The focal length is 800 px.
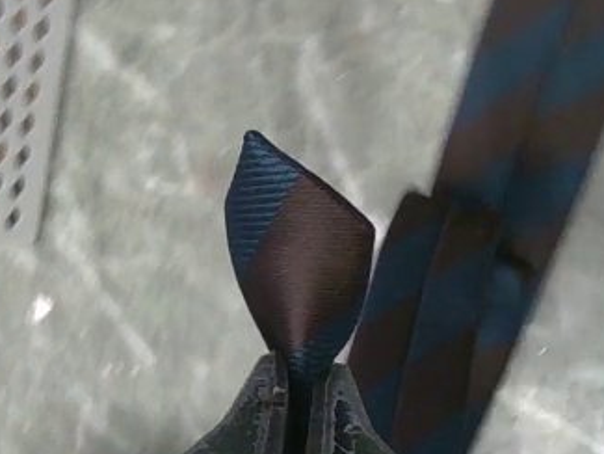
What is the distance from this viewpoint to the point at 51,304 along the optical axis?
412mm

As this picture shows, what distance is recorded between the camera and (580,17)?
31.7 cm

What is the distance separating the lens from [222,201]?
1.235 feet

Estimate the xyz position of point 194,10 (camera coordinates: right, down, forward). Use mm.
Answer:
(-49, -100, 383)

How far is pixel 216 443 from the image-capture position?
99 mm

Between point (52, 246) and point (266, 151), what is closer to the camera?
point (266, 151)

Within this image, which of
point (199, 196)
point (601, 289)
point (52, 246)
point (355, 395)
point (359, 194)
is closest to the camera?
point (355, 395)

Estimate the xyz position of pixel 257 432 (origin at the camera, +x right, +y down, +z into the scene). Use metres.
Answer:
(-0.006, 0.027, 0.102)

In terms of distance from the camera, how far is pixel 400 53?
345 mm

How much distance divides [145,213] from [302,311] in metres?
0.270

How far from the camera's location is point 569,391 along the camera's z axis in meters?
0.317

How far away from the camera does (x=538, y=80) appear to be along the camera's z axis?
322 mm

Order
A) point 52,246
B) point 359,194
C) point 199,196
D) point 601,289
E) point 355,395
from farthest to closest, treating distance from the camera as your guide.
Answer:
point 52,246 → point 199,196 → point 359,194 → point 601,289 → point 355,395

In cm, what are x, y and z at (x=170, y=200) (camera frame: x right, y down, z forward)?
(-6.2, -1.2, 38.7)

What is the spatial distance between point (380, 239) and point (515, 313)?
0.066 m

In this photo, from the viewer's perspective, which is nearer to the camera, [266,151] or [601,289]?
[266,151]

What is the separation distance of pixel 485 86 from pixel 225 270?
143mm

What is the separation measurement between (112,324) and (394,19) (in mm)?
197

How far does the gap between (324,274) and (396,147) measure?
0.220 m

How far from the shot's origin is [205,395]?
379mm

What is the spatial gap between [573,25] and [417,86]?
0.067 m

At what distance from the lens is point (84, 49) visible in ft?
1.329

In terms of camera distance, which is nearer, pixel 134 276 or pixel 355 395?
pixel 355 395
